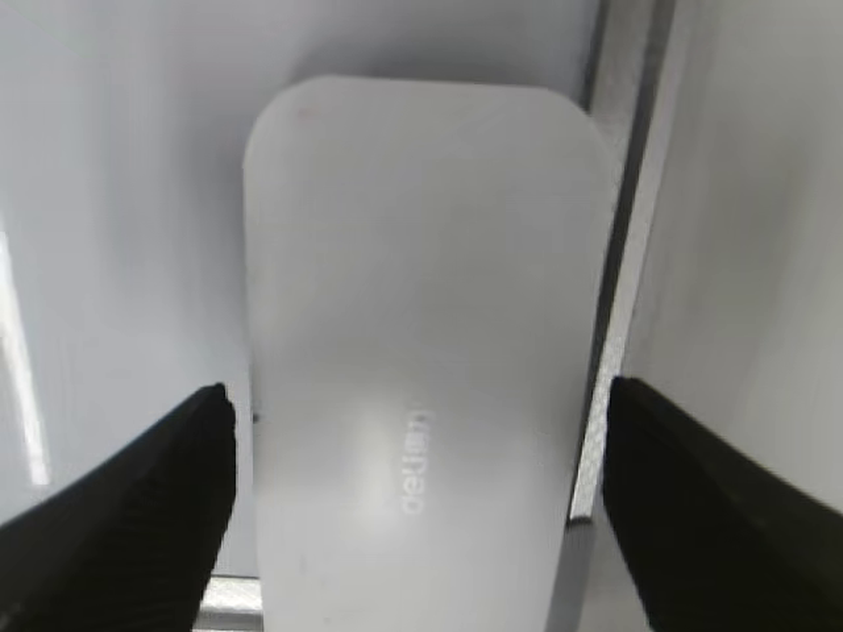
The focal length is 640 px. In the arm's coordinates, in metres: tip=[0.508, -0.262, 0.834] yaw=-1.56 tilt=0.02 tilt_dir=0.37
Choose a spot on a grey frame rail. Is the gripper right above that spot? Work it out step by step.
Grey frame rail: pixel (630, 269)
Going straight down, the gripper lands at: (418, 417)
Error right in the image ≈ 0.051 m
Error up in the image ≈ 0.014 m
Image right, in the arm's axes = (cos(yaw), sin(yaw)) = (cos(-1.56), sin(-1.56)) = (0.011, -1.000)
Image up, in the arm's axes = (-sin(yaw), cos(yaw)) = (1.000, 0.011)
Move = error right × image right + error up × image up = 0.051 × (0.011, -1.000) + 0.014 × (1.000, 0.011) = (0.015, -0.051) m
New position = tip + move = (0.508, -0.262) + (0.015, -0.051) = (0.523, -0.313) m
Distance to move = √(0.015² + (-0.051)²) = 0.053 m
Lined up (within 0.02 m)? 0.053 ≥ 0.02, so no
